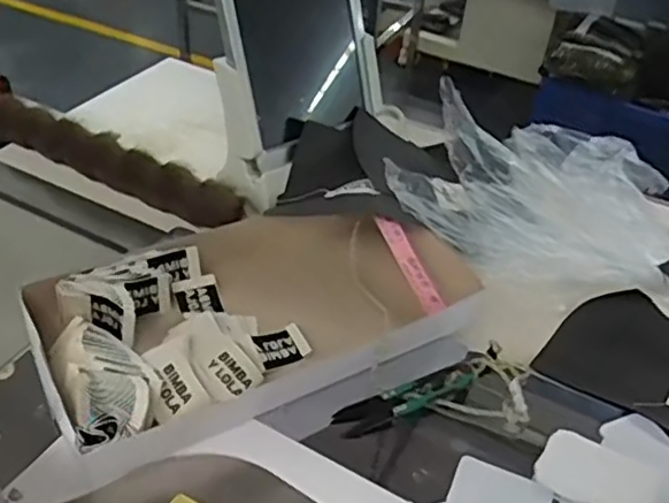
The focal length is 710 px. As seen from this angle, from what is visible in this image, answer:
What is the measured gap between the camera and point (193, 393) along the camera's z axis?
0.464m

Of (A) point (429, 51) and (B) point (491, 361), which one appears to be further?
(A) point (429, 51)

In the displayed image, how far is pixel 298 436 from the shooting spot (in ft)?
1.542

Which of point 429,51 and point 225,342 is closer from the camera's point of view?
point 225,342

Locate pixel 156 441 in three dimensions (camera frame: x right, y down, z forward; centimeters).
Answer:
(-11.1, 11.9, 44.4)

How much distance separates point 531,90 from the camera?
7.464ft

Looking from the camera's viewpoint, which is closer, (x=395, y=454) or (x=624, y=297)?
(x=395, y=454)

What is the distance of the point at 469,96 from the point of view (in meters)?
2.575

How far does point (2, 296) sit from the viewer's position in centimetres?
55.1

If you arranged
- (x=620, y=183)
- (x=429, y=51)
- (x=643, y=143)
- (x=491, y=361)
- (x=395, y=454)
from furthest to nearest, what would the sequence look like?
(x=429, y=51) > (x=643, y=143) > (x=620, y=183) > (x=491, y=361) > (x=395, y=454)

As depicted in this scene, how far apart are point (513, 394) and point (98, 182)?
428mm

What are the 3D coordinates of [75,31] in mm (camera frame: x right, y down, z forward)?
(-894, -757, 2445)

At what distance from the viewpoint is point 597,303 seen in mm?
586

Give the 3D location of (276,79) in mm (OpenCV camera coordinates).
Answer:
(-56, -165, 684)

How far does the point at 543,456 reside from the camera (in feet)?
1.522

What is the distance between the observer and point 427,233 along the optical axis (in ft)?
1.894

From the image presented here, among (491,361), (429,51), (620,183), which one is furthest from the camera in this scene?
(429,51)

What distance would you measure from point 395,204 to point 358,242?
4.6 cm

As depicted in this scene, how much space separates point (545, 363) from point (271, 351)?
20.8cm

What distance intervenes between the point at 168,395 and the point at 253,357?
6.8cm

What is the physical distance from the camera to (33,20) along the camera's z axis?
2.381m

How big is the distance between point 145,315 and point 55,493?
151 mm

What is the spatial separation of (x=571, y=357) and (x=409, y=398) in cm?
14.3
